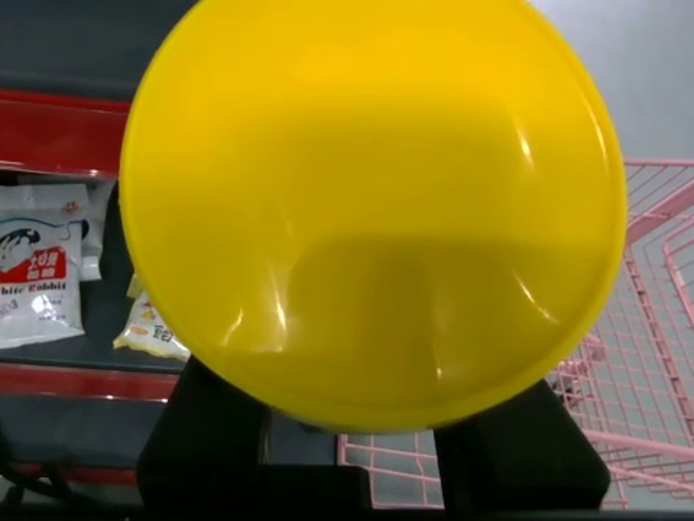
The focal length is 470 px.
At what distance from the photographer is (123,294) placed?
1.993 ft

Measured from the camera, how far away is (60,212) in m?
0.601

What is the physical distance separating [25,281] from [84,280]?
68 mm

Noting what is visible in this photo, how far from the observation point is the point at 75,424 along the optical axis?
2.896 feet

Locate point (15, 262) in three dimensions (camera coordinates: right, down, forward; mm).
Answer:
(-419, 3, 561)

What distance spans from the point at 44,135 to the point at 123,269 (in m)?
0.448

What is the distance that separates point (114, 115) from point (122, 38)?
57 mm

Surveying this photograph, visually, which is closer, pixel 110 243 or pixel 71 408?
pixel 110 243

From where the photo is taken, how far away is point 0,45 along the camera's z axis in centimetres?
22.5

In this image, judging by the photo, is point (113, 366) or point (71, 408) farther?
point (71, 408)

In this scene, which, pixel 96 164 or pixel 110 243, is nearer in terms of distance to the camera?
pixel 96 164

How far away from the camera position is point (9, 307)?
0.546 m

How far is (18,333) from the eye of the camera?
1.788ft

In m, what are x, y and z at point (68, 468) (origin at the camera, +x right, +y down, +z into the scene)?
(-0.531, 0.397, 0.856)

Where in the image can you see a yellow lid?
(372,203)

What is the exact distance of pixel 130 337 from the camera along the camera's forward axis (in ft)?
1.851

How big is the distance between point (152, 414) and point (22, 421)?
244mm

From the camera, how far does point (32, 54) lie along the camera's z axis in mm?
224
